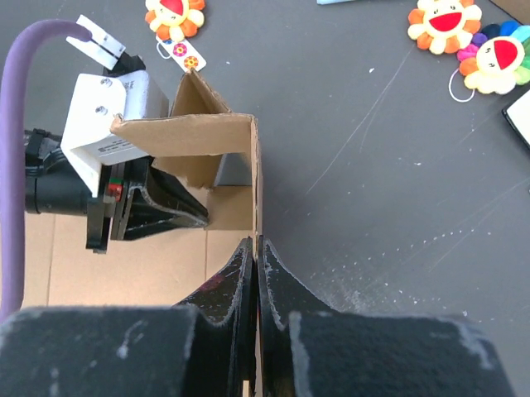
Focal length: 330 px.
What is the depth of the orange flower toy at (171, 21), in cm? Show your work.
Actual size ~ 6.8 cm
Edges: (146, 21), (204, 21)
Size in the image = 204 - 146 = 58 px
Depth = focal length * actual size / size in the image = 330 * 6.8 / 58 = 38.7 cm
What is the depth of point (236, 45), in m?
0.371
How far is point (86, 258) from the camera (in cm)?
37.0
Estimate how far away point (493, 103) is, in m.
0.332
